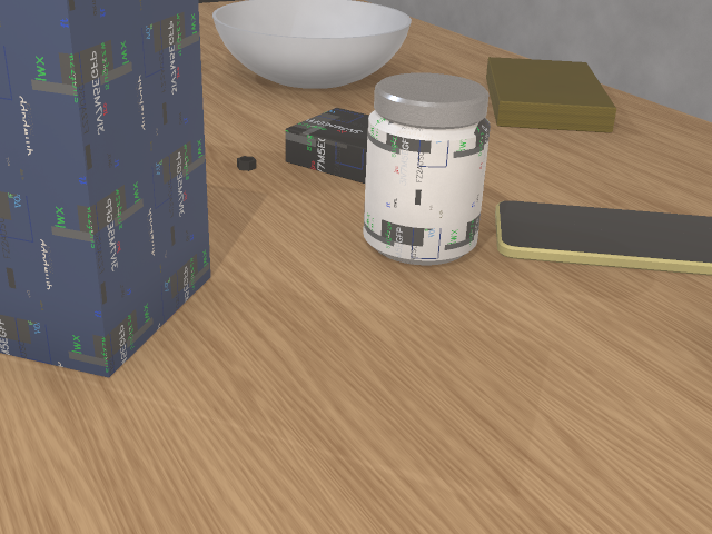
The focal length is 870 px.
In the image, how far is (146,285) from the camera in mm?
419

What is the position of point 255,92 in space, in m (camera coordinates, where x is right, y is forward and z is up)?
(-0.095, 0.818, 0.164)

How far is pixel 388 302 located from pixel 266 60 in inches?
15.36

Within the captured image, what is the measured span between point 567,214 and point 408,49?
482 mm

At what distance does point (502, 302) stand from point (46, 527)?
26.4 centimetres

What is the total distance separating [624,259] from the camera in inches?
20.36

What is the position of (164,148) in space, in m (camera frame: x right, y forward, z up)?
(-0.091, 0.413, 0.056)

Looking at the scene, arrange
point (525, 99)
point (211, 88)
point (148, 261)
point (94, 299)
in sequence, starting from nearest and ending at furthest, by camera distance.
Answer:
1. point (94, 299)
2. point (148, 261)
3. point (525, 99)
4. point (211, 88)

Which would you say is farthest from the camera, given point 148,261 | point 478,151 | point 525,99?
point 525,99

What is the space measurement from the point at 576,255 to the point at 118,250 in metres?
0.272

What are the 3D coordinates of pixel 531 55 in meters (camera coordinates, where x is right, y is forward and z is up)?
(0.208, 1.030, 0.252)

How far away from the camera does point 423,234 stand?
0.499 meters

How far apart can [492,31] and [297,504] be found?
0.864 m

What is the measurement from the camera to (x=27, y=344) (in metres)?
0.407

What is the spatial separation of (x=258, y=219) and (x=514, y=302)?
180 mm

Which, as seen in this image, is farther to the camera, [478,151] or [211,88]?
[211,88]

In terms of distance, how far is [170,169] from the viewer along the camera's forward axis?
16.64 inches

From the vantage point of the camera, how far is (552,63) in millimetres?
866

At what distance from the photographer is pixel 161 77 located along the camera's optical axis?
0.399 meters

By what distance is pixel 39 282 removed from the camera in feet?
1.272

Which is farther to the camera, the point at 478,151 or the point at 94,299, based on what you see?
the point at 478,151

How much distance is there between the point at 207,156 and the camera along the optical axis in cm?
66.3
